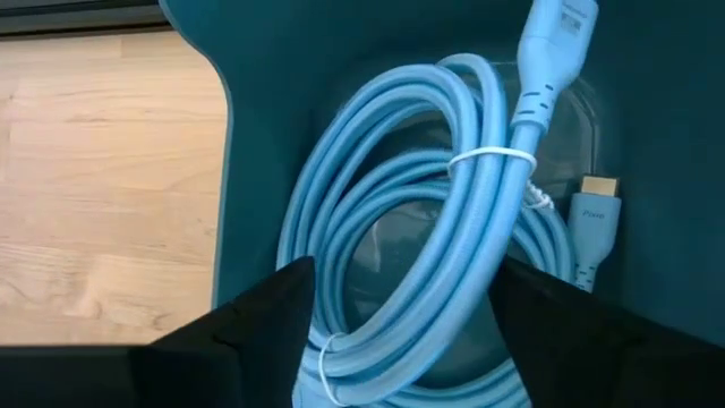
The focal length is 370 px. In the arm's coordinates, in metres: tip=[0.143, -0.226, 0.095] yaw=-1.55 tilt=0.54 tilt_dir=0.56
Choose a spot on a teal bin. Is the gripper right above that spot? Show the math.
Teal bin: pixel (292, 51)
Going straight down, the gripper lands at: (399, 268)
Error right in the picture: about -0.052 m
Error up in the picture: about 0.090 m
Picture right, in the arm's axes = (cos(yaw), sin(yaw)) = (cos(-1.55), sin(-1.55)) = (0.021, -1.000)
Picture up, in the arm's axes = (-sin(yaw), cos(yaw)) = (1.000, 0.021)
Move = error right * picture right + error up * picture up = -0.052 * (0.021, -1.000) + 0.090 * (1.000, 0.021) = (0.089, 0.054) m
Goal = tip + move = (0.143, -0.226) + (0.089, 0.054) = (0.232, -0.172) m
Distance to move = sqrt(0.089^2 + 0.054^2) = 0.104 m
Lined up (within 0.02 m)? 0.104 >= 0.02, so no
